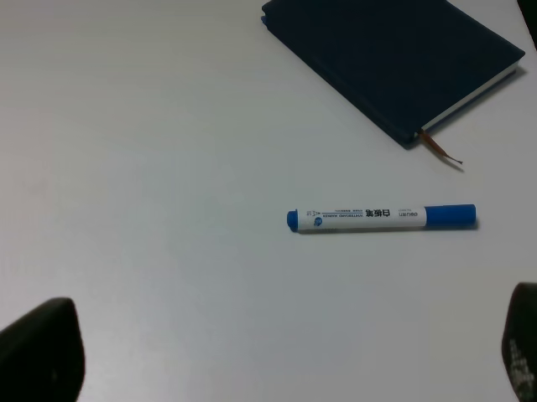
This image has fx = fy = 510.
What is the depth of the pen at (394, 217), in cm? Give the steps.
Actual size ~ 14.2 cm
Edges: (287, 220), (476, 215)
Size in the image = sqrt((476 - 287)**2 + (220 - 215)**2) = 189 px
Distance from the camera = focal length * actual size / size in the image = 510 * 14.2 / 189 = 38.3 cm
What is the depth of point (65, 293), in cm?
36.4
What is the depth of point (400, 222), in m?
0.38
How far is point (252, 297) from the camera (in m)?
0.36
